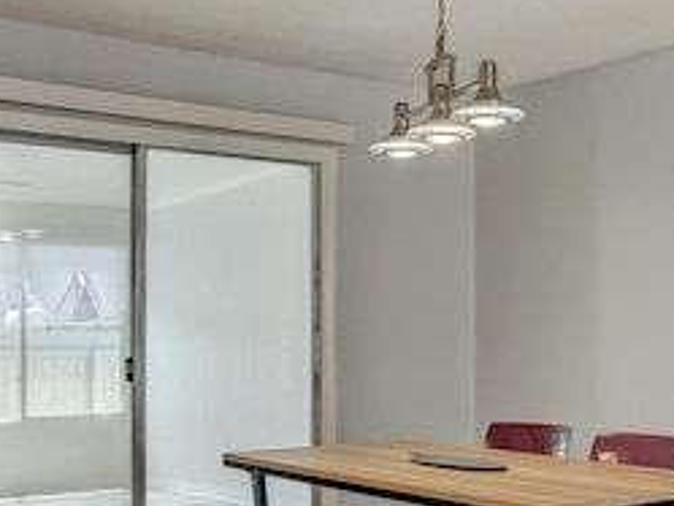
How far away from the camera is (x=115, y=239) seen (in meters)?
5.07

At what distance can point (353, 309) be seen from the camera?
5.65 m

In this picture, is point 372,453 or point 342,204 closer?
point 372,453

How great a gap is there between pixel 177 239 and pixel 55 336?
700 millimetres

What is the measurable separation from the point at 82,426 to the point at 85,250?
2.59 ft

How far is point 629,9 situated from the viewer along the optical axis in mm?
4400

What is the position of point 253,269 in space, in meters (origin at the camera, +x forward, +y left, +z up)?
(5.38, 0.40, -0.08)

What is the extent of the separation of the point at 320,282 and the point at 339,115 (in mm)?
900

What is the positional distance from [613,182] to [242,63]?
75.5 inches

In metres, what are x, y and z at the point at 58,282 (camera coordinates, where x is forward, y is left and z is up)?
(4.95, 1.21, -0.14)

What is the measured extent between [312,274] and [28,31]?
5.62 ft

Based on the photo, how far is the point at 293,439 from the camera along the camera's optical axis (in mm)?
5414

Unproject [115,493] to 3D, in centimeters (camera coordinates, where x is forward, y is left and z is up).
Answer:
(498, 99, -109)

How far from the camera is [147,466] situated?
4.99 meters

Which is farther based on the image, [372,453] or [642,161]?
[642,161]

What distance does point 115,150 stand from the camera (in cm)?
507

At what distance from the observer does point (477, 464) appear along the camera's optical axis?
3258 mm

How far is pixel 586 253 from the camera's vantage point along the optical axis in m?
5.34

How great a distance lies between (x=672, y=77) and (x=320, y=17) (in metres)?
1.65

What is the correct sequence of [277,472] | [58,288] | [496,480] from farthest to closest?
1. [58,288]
2. [277,472]
3. [496,480]

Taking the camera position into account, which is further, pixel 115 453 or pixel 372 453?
pixel 115 453

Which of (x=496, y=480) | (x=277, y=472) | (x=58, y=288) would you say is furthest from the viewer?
(x=58, y=288)

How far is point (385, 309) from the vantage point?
5.76m
